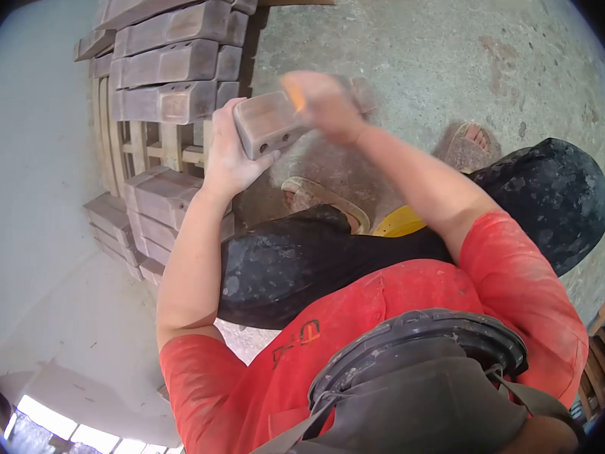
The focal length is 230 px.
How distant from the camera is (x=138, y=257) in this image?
0.664m

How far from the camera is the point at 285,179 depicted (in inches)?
24.80

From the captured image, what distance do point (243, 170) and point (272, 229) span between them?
0.429ft

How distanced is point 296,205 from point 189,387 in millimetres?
481

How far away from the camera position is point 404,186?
1.011ft

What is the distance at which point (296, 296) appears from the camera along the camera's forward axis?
34.2cm

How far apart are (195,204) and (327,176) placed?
1.251ft

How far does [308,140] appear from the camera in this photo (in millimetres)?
555

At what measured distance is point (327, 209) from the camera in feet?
1.744

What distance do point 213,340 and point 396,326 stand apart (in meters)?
0.234

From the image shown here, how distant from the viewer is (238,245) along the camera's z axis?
334 millimetres

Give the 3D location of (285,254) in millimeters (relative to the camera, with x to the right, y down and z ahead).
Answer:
(-25, 41, 345)

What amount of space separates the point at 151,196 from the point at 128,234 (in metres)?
0.300

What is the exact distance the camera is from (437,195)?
268 millimetres

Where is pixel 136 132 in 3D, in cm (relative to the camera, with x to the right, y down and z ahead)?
(-54.7, -31.5, 58.1)

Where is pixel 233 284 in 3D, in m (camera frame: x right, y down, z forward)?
(-0.097, 0.081, 0.312)

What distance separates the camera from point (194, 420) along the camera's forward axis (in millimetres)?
147
